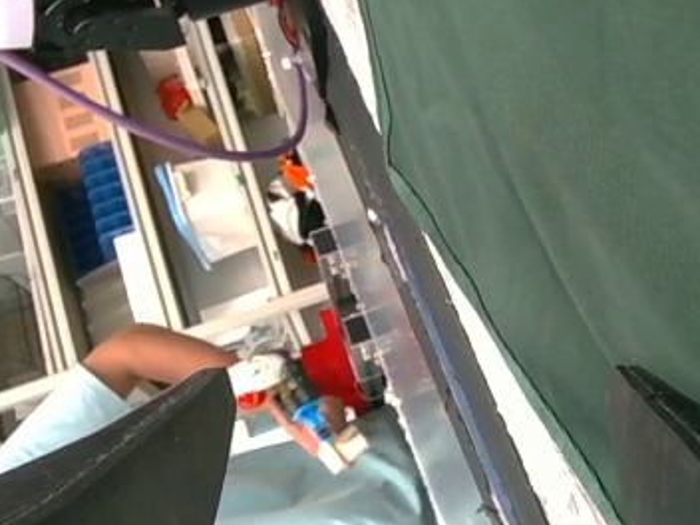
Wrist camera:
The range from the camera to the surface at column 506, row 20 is 15 cm.
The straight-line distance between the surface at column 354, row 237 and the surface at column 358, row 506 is 53 cm.
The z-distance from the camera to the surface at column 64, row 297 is 236 cm.
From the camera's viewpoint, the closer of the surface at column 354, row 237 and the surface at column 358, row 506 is the surface at column 354, row 237.
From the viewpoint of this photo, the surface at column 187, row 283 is 251 cm away.
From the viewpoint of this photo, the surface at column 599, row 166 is 13 cm away.
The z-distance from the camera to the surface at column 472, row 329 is 30 cm.
